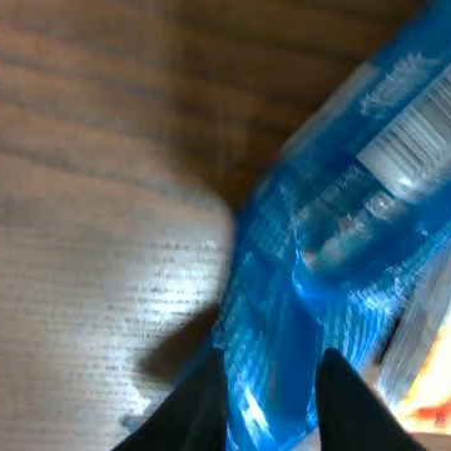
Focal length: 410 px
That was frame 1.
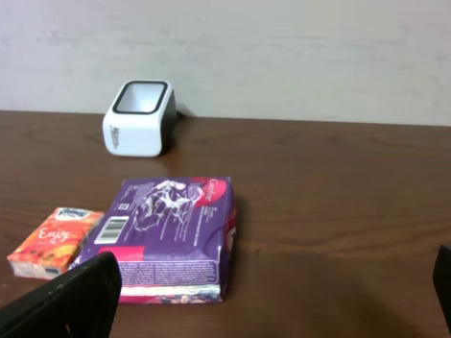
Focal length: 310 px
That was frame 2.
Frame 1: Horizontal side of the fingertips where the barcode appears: right
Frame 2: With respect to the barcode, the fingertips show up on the right side of the frame.
